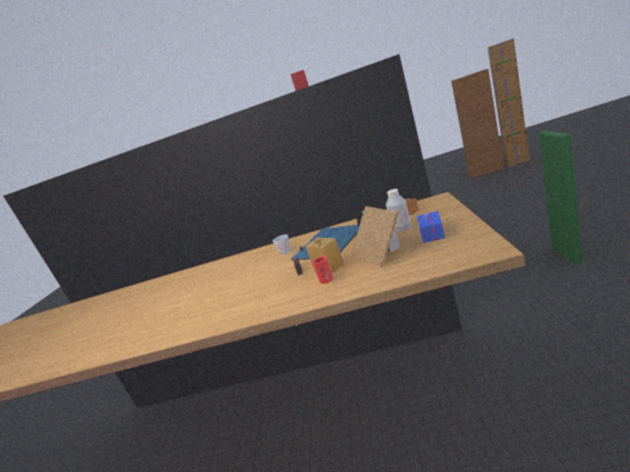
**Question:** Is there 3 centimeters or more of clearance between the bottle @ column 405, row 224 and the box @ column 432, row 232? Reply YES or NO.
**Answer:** YES

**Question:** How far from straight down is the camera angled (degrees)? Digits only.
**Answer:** 71

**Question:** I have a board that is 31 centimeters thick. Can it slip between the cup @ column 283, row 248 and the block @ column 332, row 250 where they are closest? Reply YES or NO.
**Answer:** NO

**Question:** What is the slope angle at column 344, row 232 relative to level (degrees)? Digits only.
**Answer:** 2

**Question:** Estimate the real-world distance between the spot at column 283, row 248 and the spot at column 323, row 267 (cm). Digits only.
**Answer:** 32

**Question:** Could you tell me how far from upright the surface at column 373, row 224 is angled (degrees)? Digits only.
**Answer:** 38

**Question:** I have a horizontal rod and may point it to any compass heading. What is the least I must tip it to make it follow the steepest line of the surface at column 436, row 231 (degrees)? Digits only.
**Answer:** 90

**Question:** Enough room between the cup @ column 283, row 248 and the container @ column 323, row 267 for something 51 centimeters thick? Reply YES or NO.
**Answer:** NO

